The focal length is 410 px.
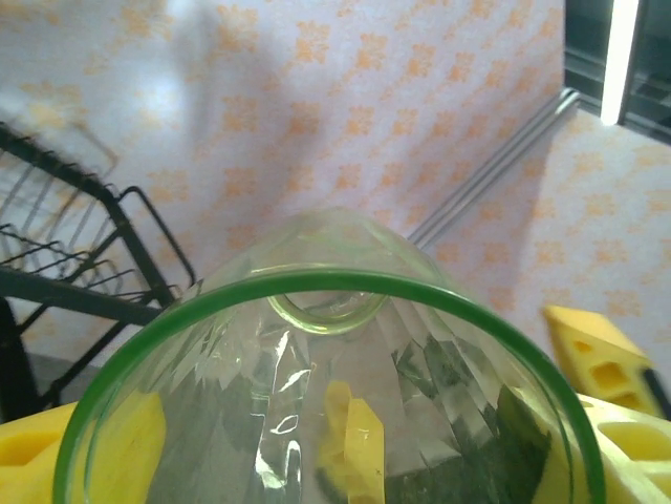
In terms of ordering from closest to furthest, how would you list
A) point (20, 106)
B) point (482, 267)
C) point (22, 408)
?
point (20, 106) → point (22, 408) → point (482, 267)

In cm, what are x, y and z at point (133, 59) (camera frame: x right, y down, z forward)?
(-19.1, -18.8, 39.7)

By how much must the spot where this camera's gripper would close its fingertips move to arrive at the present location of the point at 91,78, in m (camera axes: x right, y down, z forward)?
(-0.228, -0.201, 0.294)

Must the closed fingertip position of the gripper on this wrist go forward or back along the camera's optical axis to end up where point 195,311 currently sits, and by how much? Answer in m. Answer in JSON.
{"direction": "back", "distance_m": 0.036}

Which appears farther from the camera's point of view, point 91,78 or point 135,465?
point 91,78

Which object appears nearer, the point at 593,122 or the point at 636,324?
the point at 636,324

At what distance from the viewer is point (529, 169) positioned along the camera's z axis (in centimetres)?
83.5

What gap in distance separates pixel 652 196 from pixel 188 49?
2.536 ft

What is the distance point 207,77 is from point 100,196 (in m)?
0.18

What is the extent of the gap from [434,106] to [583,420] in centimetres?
67.5

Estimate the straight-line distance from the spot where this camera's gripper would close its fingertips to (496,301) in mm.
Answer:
747

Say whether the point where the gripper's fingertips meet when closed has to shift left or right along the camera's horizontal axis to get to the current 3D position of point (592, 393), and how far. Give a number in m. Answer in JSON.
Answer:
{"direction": "right", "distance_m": 0.101}

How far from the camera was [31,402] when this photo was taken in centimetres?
40.1

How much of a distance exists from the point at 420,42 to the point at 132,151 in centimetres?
40.9

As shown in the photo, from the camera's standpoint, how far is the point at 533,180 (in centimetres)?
82.3

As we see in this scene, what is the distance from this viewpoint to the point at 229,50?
441 mm

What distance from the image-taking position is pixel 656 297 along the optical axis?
25.82 inches

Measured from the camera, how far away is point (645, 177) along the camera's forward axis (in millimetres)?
728

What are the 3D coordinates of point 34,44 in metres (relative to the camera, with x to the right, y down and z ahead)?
(-0.254, -0.178, 0.350)

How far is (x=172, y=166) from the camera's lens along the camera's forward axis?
487 mm

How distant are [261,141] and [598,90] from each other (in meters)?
2.79

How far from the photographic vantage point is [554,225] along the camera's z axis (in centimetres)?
77.3

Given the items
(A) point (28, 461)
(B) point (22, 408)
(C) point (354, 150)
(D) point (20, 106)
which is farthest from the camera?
(C) point (354, 150)

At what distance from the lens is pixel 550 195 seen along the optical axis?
79.6 centimetres

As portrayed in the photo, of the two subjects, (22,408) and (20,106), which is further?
(22,408)

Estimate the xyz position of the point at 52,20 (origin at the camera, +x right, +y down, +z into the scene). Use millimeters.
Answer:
(-236, -197, 348)

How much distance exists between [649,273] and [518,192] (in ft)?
0.87
